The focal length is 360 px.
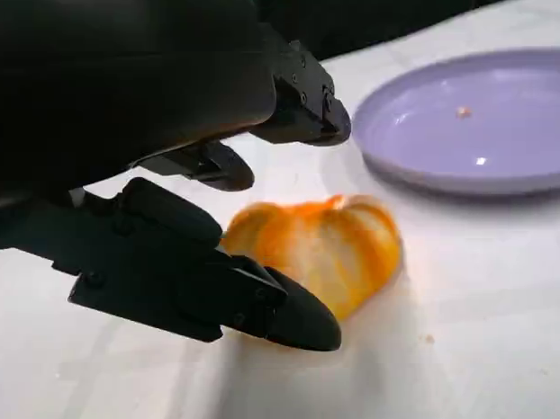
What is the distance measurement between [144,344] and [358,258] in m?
0.134

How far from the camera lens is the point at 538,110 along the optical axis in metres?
0.265

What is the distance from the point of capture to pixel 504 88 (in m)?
0.295

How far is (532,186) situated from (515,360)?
9.6 centimetres

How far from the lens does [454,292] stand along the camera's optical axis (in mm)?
175

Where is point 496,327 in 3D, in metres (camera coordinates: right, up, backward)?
(0.097, -0.053, -0.156)

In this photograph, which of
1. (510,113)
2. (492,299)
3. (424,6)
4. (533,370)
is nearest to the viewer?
(533,370)

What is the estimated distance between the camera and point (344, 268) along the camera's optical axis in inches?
6.73

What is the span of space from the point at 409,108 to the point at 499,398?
0.810 feet

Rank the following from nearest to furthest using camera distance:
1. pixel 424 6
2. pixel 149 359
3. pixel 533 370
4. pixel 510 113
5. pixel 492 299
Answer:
1. pixel 533 370
2. pixel 492 299
3. pixel 149 359
4. pixel 510 113
5. pixel 424 6

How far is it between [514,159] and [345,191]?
113 millimetres

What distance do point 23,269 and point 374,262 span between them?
0.993 ft

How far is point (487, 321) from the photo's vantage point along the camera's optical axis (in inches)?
6.27

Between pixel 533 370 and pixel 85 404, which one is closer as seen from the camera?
pixel 533 370

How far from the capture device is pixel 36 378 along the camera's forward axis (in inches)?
8.24

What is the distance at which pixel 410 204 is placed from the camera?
0.763ft

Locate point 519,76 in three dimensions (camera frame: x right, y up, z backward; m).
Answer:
(0.203, 0.113, -0.295)

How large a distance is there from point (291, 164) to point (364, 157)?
0.208 ft

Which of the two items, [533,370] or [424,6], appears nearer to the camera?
[533,370]

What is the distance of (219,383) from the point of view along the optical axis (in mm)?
174

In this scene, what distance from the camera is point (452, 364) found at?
0.491 feet

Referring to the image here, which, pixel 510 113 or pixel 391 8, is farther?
pixel 391 8

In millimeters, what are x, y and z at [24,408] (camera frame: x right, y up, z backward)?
(-142, -111, -195)
